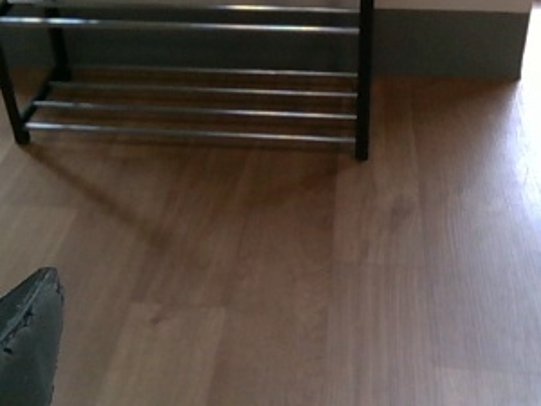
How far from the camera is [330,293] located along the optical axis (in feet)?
2.677

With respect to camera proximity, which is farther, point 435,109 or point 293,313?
point 435,109

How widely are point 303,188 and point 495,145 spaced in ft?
0.943

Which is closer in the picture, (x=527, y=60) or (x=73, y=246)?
(x=73, y=246)

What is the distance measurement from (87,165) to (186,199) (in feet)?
0.557

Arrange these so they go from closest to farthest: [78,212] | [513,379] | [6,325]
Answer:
1. [6,325]
2. [513,379]
3. [78,212]

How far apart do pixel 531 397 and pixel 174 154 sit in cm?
57.6

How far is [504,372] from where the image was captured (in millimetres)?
720

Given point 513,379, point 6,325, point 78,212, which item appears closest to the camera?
point 6,325

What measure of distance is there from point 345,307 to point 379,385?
10.4 cm

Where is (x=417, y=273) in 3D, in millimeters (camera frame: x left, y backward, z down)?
(-169, -828, 80)

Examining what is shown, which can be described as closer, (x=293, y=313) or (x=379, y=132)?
(x=293, y=313)

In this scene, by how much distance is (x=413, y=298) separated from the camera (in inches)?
31.50

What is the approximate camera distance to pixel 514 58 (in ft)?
3.578

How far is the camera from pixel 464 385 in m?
0.713

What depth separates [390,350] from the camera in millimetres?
750

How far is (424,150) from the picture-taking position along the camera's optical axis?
1.009 metres

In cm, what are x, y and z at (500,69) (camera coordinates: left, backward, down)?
(-36.4, -110.6, -21.1)

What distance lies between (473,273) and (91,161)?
1.803 feet

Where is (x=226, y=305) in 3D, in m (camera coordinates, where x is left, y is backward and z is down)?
(0.048, -0.813, 0.112)

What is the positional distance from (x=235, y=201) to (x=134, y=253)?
0.148 meters

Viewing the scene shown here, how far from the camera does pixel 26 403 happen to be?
90 millimetres

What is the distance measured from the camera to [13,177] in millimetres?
1012
